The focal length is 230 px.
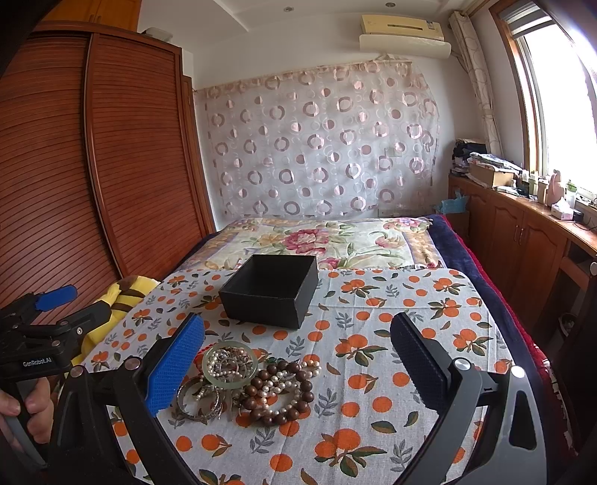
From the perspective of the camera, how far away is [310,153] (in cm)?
201.3

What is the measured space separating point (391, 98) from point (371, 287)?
6.674ft

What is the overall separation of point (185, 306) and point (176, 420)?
0.248 m

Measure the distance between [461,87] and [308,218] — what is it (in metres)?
2.166

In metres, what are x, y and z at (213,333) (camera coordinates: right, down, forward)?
(-0.133, 0.130, 0.332)

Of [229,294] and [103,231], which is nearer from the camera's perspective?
[229,294]

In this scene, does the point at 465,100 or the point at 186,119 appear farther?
the point at 465,100

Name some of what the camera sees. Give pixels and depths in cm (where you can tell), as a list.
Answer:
- green bangle (228, 364)
- open black box (270, 289): 41.1 cm
- brown bead bracelet (280, 391)

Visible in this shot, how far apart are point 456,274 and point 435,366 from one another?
0.406 m

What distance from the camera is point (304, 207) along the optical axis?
7.413 ft

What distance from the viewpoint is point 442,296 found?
12.94 inches

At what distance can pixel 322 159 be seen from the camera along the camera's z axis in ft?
6.639

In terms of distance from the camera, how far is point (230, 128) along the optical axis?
201.4 centimetres

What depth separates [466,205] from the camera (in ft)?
4.916

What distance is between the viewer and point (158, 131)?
97.4cm

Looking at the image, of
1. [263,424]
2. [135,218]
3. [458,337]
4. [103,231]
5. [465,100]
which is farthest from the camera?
[465,100]

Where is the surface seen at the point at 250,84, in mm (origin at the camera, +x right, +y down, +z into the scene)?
(-456, -1642, 1788)

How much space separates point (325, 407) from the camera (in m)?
0.205
